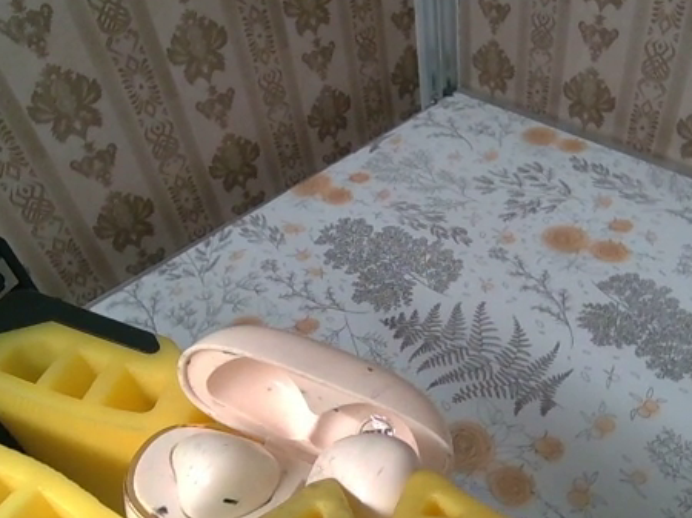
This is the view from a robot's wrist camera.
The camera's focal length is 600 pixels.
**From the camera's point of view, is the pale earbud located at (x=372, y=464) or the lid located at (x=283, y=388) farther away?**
The lid

